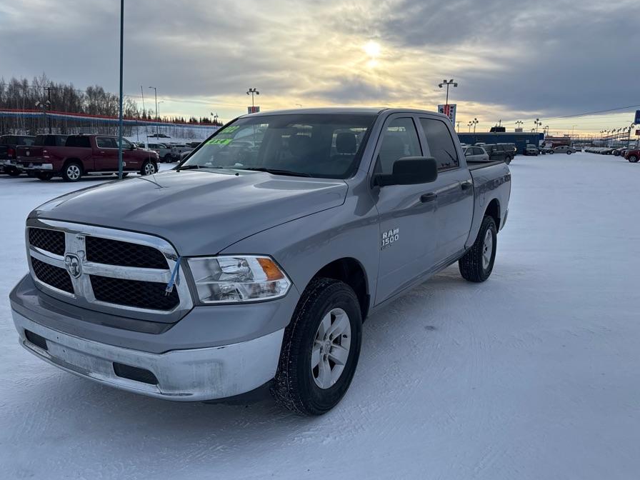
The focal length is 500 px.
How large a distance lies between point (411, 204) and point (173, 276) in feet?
6.66

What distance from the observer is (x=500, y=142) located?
7289 cm

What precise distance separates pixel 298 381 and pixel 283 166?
5.23 ft

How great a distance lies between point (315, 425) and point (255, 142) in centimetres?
221

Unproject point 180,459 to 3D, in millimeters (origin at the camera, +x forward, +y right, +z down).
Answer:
(2603, -722, 1135)

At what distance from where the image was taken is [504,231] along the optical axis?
8967 millimetres

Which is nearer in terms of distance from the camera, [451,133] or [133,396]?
[133,396]

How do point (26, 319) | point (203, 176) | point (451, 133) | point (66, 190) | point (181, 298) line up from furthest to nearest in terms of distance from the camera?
point (66, 190) → point (451, 133) → point (203, 176) → point (26, 319) → point (181, 298)

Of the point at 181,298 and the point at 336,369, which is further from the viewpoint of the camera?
the point at 336,369

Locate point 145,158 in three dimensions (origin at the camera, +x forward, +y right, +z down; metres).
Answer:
(21.37, -7.51, -3.49)

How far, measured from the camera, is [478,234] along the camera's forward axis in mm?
5461

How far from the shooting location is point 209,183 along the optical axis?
3136 millimetres

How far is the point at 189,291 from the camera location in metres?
2.33

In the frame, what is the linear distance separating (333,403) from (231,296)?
106 cm

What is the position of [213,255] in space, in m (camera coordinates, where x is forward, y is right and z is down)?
(2.35, -0.50, 0.07)

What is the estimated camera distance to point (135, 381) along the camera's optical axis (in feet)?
8.02

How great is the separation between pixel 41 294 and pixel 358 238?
6.13 feet

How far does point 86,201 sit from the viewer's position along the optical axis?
9.20 feet

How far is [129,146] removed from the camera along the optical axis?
20468 mm

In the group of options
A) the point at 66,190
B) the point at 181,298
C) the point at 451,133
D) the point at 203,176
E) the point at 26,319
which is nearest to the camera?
the point at 181,298

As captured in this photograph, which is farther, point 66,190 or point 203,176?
point 66,190

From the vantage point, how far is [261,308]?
2.41 metres

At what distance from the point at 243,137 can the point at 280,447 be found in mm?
2487
